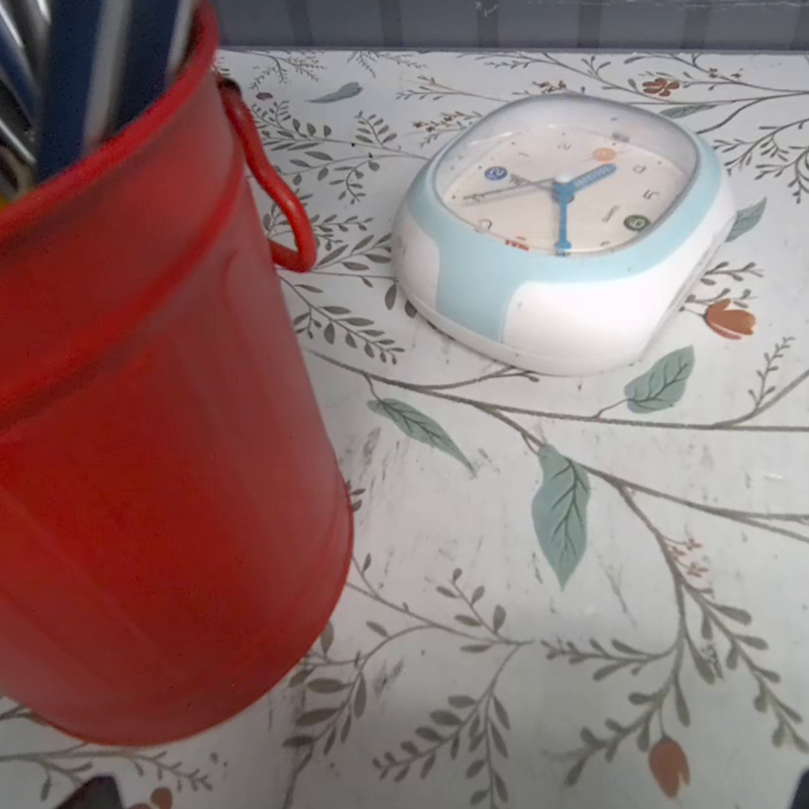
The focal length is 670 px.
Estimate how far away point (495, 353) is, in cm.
19.9
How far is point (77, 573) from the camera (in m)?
0.103
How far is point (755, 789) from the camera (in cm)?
13.5
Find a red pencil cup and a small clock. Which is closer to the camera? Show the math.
Red pencil cup: pixel (13, 427), depth ≈ 8.2 cm
Small clock: pixel (561, 225), depth ≈ 19.5 cm
Compare the depths: 8.2 < 19.5
Closer: red pencil cup
